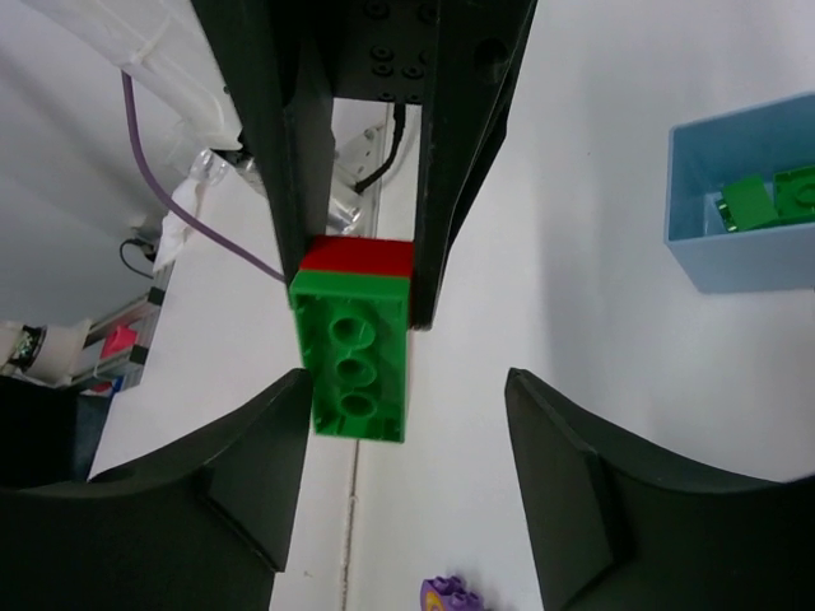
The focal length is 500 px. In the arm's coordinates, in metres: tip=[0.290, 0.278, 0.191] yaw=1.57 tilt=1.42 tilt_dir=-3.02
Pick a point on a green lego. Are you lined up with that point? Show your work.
Green lego: pixel (352, 321)
Spot straight below the gripper: (407, 384)
Gap right in the picture ≈ -0.002 m
Gap up in the picture ≈ 0.013 m
Picture right, in the arm's axes = (cos(yaw), sin(yaw)) = (cos(1.57), sin(1.57)) = (0.001, 1.000)
Picture up, in the arm's axes = (-sin(yaw), cos(yaw)) = (-1.000, 0.001)
Move = gap right × picture right + gap up × picture up = -0.002 × (0.001, 1.000) + 0.013 × (-1.000, 0.001) = (-0.013, -0.002) m
Target = tip + move = (0.290, 0.278) + (-0.013, -0.002) = (0.277, 0.276) m
Length of the move = √((-0.013)² + (-0.002)²) = 0.013 m
Lined up (within 0.02 m)? 0.013 < 0.02, so yes
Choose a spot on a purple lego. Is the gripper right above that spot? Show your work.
Purple lego: pixel (442, 592)
Spot straight below the gripper: (407, 384)
Gap right in the picture ≈ -0.120 m (measured parallel to the ground, though from here the point appears right of the landing spot)
Gap up in the picture ≈ -0.053 m
Picture right, in the arm's axes = (cos(yaw), sin(yaw)) = (cos(1.57), sin(1.57)) = (0.001, 1.000)
Picture up, in the arm's axes = (-sin(yaw), cos(yaw)) = (-1.000, 0.001)
Move = gap right × picture right + gap up × picture up = -0.120 × (0.001, 1.000) + (-0.053) × (-1.000, 0.001) = (0.053, -0.120) m
Target = tip + move = (0.290, 0.278) + (0.053, -0.120) = (0.343, 0.158) m
Length of the move = √(0.053² + (-0.120)²) = 0.131 m
Lined up (within 0.02 m)? 0.131 ≥ 0.02, so no
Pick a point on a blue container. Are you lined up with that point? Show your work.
Blue container: pixel (717, 152)
Spot straight below the gripper: (407, 384)
Gap right in the picture ≈ 0.102 m
Gap up in the picture ≈ 0.161 m
Picture right, in the arm's axes = (cos(yaw), sin(yaw)) = (cos(1.57), sin(1.57)) = (0.001, 1.000)
Picture up, in the arm's axes = (-sin(yaw), cos(yaw)) = (-1.000, 0.001)
Move = gap right × picture right + gap up × picture up = 0.102 × (0.001, 1.000) + 0.161 × (-1.000, 0.001) = (-0.161, 0.102) m
Target = tip + move = (0.290, 0.278) + (-0.161, 0.102) = (0.129, 0.380) m
Length of the move = √((-0.161)² + 0.102²) = 0.191 m
Lined up (within 0.02 m)? 0.191 ≥ 0.02, so no
